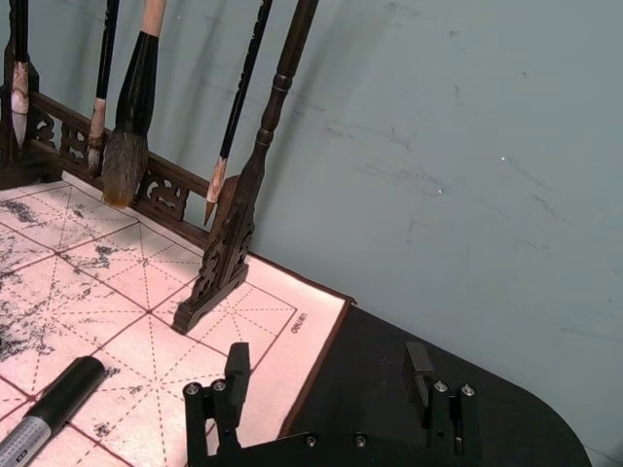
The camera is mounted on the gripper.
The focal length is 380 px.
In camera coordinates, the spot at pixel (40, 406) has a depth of 0.211 m.
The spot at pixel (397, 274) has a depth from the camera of 0.411 m.
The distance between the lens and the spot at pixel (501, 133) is 0.344 m.
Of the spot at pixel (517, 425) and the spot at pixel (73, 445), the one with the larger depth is the spot at pixel (517, 425).
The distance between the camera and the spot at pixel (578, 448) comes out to 0.336 m.
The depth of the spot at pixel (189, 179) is 0.318 m.
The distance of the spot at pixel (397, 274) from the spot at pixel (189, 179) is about 0.233 m.
